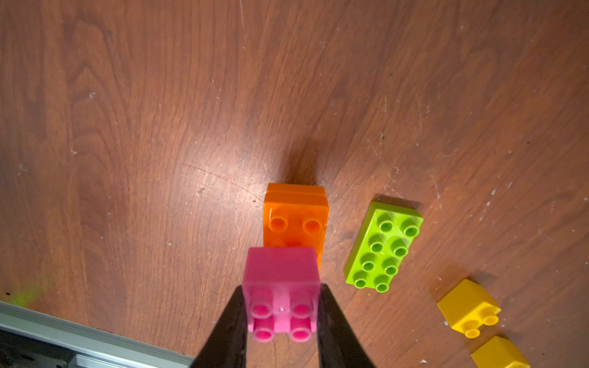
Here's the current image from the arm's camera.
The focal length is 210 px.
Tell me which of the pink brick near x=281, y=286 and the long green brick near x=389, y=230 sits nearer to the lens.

The pink brick.

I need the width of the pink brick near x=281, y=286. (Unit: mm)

30 mm.

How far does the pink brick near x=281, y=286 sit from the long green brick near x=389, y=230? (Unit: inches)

3.3 in.

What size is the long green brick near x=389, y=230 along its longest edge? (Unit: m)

0.063 m.

